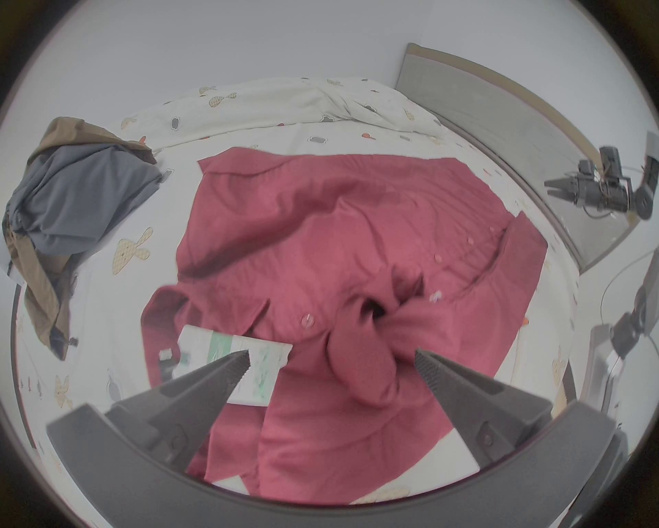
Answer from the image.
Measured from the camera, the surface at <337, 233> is 21.3 centimeters away.
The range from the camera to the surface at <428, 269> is 20.6 centimeters.
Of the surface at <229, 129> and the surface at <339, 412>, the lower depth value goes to the surface at <339, 412>.
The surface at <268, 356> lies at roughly 13.0 centimeters from the camera.
